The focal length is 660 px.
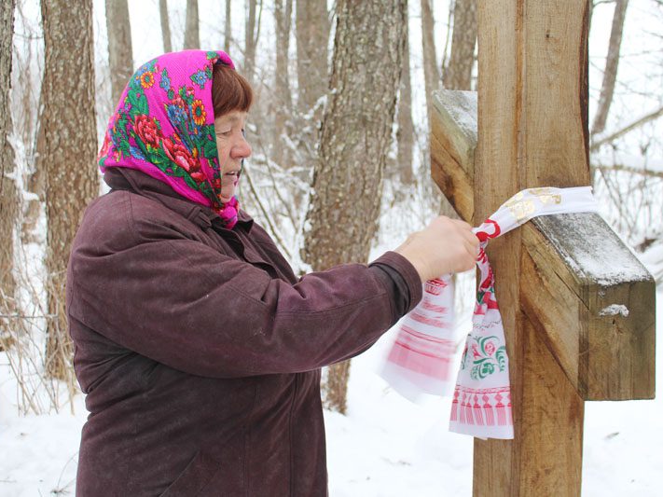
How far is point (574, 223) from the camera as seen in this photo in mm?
1277

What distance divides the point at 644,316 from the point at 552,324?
169mm

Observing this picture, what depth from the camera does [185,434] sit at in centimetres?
140

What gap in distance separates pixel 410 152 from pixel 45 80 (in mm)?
9139

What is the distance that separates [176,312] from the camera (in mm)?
1221

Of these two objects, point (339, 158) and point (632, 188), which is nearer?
point (339, 158)

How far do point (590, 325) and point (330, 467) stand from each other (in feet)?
8.75

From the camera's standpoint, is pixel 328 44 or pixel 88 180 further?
pixel 328 44

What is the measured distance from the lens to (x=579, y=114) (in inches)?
52.2

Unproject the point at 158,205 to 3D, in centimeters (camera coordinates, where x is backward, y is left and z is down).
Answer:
(-140, 37, -9)

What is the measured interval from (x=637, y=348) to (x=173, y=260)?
2.79 ft

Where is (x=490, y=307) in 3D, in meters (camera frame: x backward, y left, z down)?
(-1.43, -0.35, 0.13)

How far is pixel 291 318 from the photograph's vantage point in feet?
4.06

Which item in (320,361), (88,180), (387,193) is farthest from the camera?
(387,193)

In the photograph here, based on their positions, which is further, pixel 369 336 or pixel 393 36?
pixel 393 36

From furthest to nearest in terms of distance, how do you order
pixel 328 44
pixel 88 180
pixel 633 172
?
pixel 328 44 → pixel 633 172 → pixel 88 180

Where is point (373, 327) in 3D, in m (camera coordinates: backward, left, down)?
(-1.29, -0.08, 0.15)

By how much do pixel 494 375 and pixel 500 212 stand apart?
1.12 feet

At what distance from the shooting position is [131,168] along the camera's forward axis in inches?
58.6

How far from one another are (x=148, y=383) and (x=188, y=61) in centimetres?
72

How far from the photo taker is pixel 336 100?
421 cm

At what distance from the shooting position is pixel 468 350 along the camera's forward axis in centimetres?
145

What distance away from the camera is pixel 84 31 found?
16.6ft
